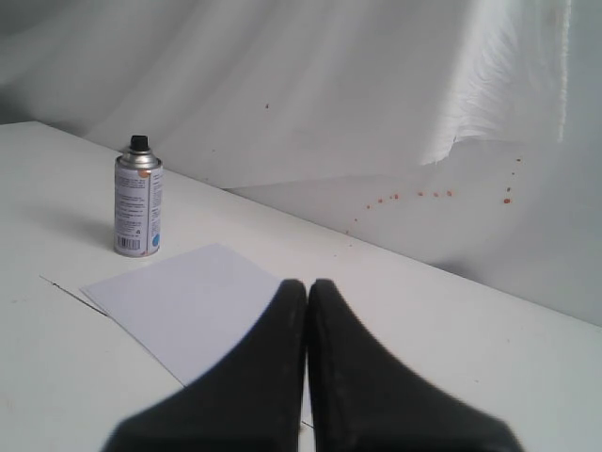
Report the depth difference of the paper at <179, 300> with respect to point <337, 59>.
roughly -5.4 inches
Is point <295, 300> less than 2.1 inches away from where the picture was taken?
no
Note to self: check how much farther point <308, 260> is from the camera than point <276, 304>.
roughly 23.6 inches
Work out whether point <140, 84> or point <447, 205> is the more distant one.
point <140, 84>
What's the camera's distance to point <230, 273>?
roughly 24.9 inches
